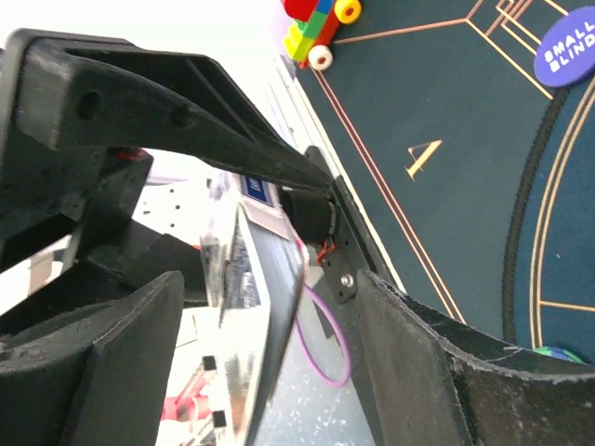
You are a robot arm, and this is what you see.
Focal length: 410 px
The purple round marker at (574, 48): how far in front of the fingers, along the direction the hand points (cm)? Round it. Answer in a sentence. The fingertips would draw level with the purple round marker at (574, 48) after a forward move of 17 cm.
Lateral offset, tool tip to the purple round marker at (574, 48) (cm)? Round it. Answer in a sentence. Measured sideways from the fingers, the position of the purple round marker at (574, 48) is 19 cm to the right.
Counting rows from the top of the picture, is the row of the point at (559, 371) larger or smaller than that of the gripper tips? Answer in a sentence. The row number is larger for the point at (559, 371).
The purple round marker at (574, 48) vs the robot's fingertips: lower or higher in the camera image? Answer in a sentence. The purple round marker at (574, 48) is higher in the camera image.
